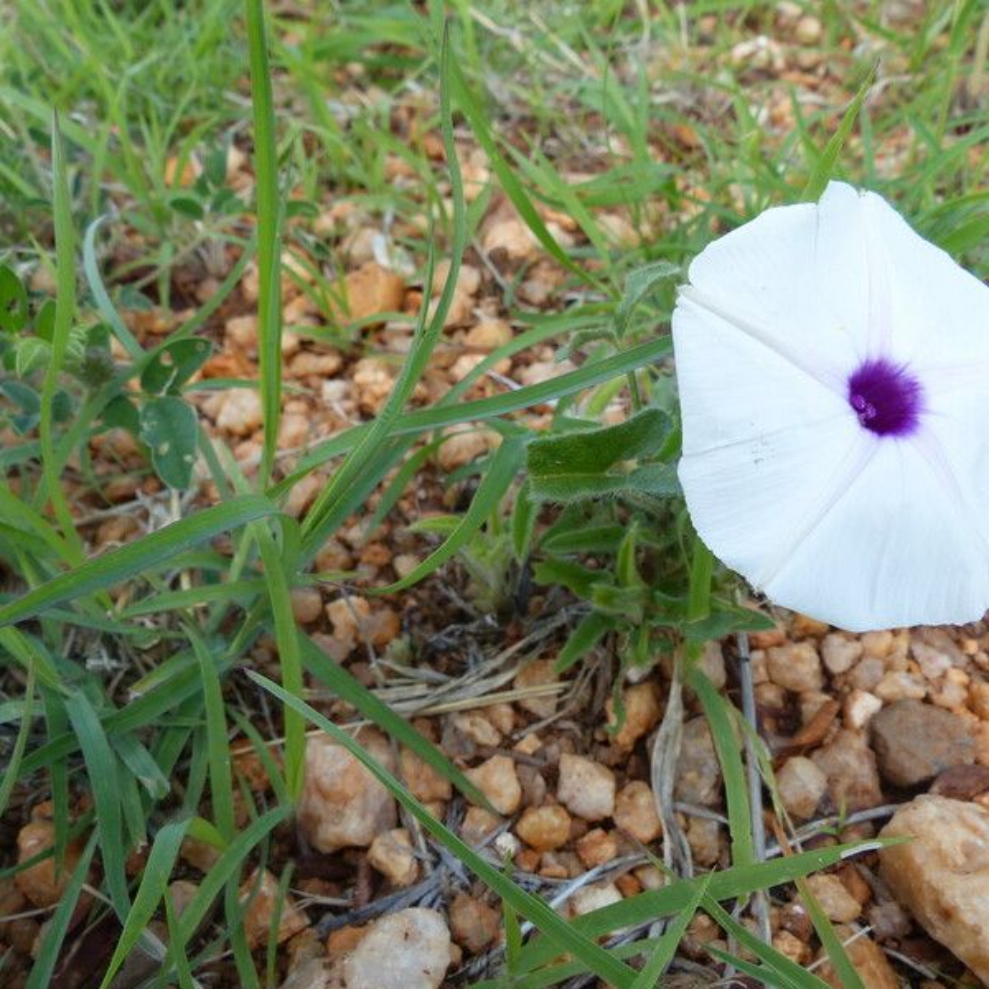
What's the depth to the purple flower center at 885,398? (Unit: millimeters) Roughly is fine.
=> 245 millimetres
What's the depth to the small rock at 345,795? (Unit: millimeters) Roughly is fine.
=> 292 millimetres
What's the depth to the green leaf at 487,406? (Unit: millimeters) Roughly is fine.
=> 282 millimetres
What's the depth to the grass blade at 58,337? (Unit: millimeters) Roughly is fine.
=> 274 millimetres
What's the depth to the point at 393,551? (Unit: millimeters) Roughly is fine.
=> 333 millimetres
